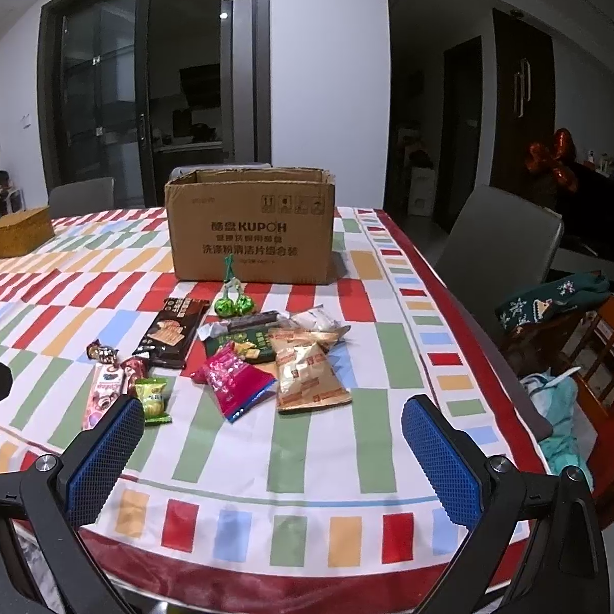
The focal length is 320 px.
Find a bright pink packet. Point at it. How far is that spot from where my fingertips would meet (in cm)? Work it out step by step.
Where the fingertips would meet: pixel (276, 389), depth ≈ 12.9 cm
Bright pink packet: pixel (239, 385), depth ≈ 26.5 cm
Ahead = object depth − fingertip depth = 26.5 − 12.9 = 13.6 cm
Right of the fingertips ≈ -3.1 cm
Down from the fingertips ≈ 3.5 cm
Straight-line distance = √(ahead² + right² + down²) = √(13.6² + (-3.1)² + 3.5²) = 14.4 cm
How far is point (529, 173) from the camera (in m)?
1.786
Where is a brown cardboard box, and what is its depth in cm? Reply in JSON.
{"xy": [270, 217], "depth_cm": 40.2}
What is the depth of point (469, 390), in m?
0.268
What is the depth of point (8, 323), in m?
0.373
